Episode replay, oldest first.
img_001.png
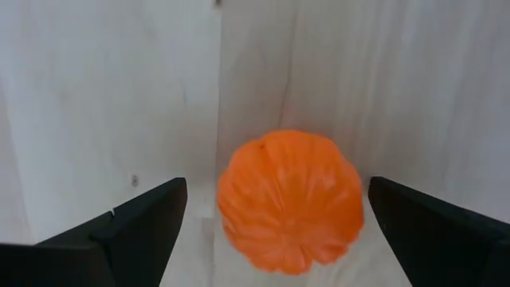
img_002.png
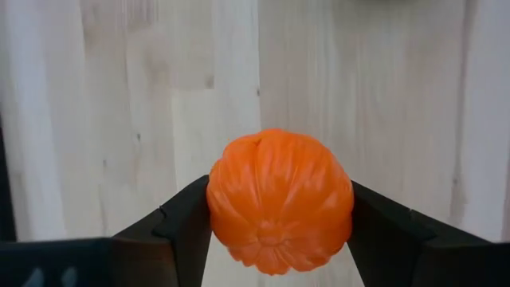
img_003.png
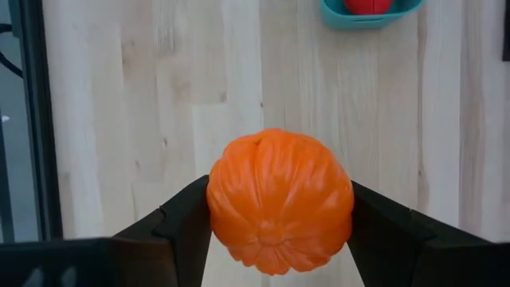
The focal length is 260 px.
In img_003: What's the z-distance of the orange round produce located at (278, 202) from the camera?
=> 2.8 inches.
